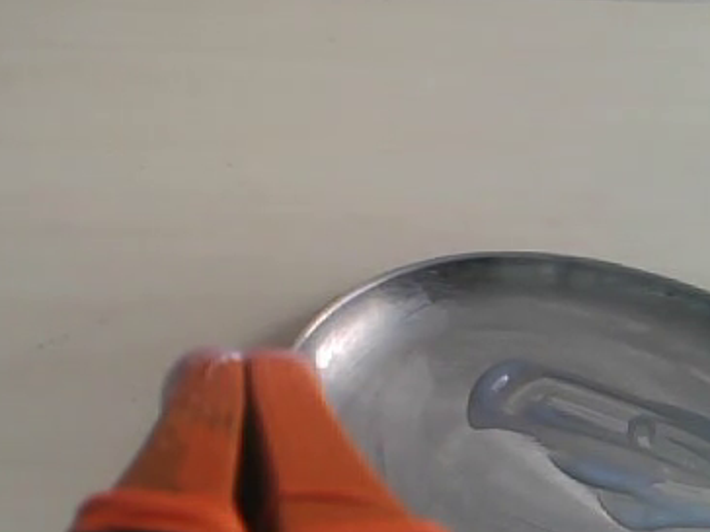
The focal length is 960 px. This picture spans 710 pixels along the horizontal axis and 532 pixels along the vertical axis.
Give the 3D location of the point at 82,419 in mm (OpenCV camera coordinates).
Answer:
(-97, 55, 343)

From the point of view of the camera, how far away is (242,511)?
10.5 centimetres

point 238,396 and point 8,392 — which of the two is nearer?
point 238,396

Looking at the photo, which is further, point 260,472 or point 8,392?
point 8,392

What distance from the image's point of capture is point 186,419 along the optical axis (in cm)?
9.9

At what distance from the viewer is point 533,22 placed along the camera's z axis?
2.224 ft

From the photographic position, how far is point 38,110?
49.7cm

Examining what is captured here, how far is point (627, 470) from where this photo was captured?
0.370 metres

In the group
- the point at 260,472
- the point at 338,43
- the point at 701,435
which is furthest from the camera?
the point at 338,43

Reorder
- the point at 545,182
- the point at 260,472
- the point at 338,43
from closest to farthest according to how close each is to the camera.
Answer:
1. the point at 260,472
2. the point at 545,182
3. the point at 338,43

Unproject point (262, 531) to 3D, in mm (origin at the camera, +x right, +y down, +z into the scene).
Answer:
(-9, 26, 97)

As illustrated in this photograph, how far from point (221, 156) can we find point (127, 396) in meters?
0.171

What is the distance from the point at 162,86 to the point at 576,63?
0.896 feet

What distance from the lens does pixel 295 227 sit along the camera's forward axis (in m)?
0.452

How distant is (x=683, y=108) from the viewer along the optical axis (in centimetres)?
60.4

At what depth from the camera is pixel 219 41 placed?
59.1 centimetres

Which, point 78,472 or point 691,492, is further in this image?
point 691,492

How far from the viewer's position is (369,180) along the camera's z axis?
1.614 feet

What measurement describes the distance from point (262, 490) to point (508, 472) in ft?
0.899

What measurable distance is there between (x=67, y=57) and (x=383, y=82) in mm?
190

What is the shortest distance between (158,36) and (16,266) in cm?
23.6

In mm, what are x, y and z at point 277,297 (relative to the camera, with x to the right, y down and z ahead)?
(-33, 13, 411)

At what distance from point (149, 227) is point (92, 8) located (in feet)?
0.772
